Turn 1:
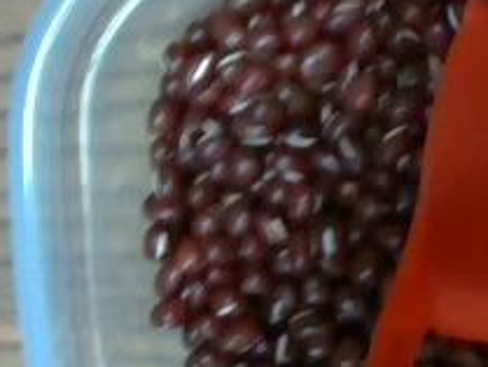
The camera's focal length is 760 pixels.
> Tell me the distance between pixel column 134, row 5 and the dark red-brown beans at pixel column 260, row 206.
Just about 0.062 meters.
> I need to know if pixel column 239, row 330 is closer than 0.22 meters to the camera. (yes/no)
yes
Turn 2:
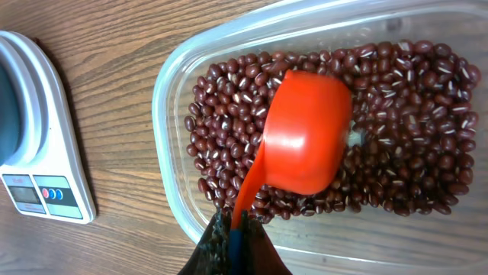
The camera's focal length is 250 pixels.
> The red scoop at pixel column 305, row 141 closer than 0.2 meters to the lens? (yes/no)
yes
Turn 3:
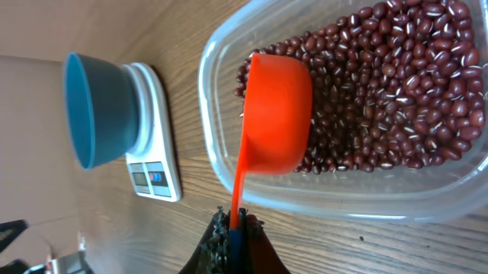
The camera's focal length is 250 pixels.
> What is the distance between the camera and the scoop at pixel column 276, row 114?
I'd say 0.111 meters.
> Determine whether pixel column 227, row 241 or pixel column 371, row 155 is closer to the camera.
Pixel column 227, row 241, it seems.
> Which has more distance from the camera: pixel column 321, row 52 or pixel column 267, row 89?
pixel column 321, row 52
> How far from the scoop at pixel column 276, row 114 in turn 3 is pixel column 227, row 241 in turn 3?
Around 0.061 meters, point to point.
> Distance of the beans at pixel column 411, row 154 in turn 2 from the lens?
That's 0.127 meters.
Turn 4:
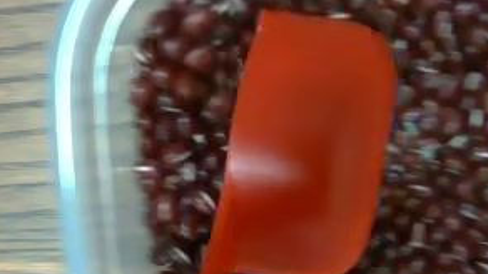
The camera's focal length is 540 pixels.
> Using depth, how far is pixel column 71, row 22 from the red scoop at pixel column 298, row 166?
Around 0.099 meters.
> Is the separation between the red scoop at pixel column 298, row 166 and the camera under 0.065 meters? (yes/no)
no
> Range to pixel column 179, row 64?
0.152 meters from the camera.
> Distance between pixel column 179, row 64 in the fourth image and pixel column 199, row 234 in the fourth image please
Straight line: 0.048 meters.
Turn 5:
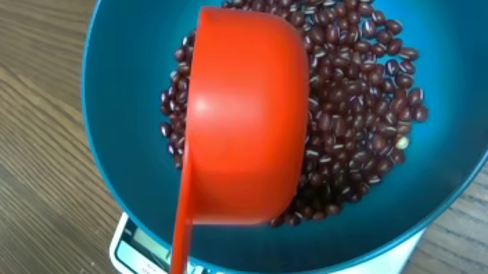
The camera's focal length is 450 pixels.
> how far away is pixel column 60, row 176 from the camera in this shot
Maybe 0.325 meters.
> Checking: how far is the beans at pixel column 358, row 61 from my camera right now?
Depth: 0.213 meters.
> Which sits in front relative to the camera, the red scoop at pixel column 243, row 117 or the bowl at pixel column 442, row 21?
The red scoop, I think.
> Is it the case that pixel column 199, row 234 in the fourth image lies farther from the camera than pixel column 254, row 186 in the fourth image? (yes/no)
yes
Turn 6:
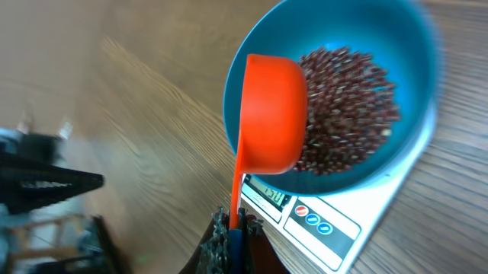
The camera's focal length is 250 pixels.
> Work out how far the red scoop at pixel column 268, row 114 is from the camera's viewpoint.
Looks like 0.109 meters.
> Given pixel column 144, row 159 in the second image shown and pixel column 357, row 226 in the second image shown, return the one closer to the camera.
Pixel column 357, row 226 in the second image shown, by the look of it.
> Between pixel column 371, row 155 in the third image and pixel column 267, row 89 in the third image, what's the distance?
The distance is about 0.078 meters.
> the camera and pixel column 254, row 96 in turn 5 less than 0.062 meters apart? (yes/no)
no
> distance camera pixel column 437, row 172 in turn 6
It's roughly 0.212 meters from the lens.
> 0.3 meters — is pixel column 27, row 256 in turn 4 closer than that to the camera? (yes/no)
yes
